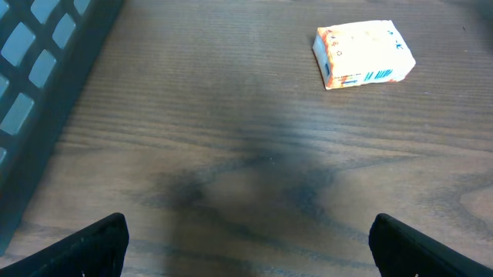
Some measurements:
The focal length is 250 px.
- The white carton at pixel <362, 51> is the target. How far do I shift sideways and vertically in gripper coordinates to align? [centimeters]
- right by 10cm; up by 5cm
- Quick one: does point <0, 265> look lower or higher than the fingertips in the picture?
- lower
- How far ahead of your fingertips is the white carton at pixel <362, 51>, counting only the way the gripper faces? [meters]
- 0.15m
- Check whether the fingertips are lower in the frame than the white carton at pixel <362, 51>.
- yes
